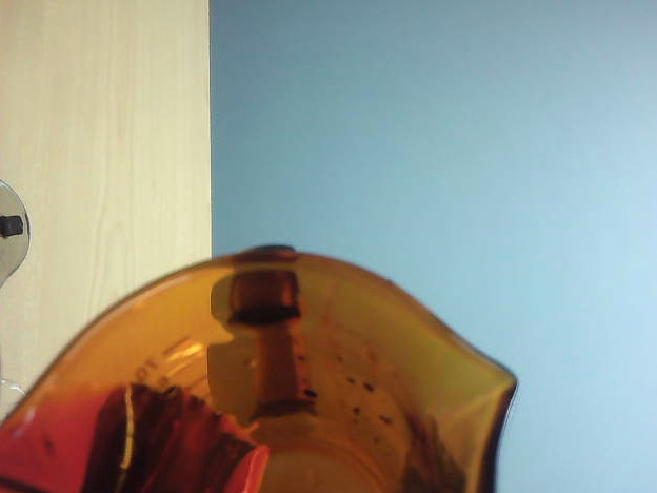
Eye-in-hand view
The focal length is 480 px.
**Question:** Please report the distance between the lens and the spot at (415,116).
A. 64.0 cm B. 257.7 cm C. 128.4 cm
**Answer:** A

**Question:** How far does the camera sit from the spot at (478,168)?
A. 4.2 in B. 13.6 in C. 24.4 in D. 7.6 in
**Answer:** C

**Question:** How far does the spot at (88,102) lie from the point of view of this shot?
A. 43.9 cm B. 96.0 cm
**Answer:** A

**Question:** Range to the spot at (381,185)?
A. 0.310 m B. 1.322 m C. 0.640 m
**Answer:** C

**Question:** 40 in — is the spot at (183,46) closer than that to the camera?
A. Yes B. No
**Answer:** A

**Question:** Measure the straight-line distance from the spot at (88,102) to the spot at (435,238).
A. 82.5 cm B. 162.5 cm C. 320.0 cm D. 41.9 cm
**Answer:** D

